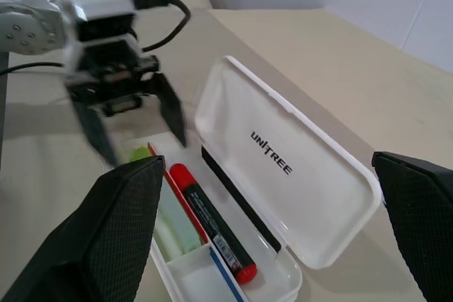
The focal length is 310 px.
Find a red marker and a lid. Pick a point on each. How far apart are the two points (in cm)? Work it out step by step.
Red marker: pixel (238, 261), depth ≈ 22.3 cm
Lid: pixel (307, 188), depth ≈ 22.7 cm
Difference across the image ≈ 7.3 cm
Depth difference = 22.7 - 22.3 = 0.4 cm
Total distance = sqrt(difference across the image^2 + depth difference^2) = sqrt(7.3^2 + 0.4^2) = 7.3 cm
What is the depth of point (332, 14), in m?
0.792
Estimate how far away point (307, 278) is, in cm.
22.8
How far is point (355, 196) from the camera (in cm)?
19.6
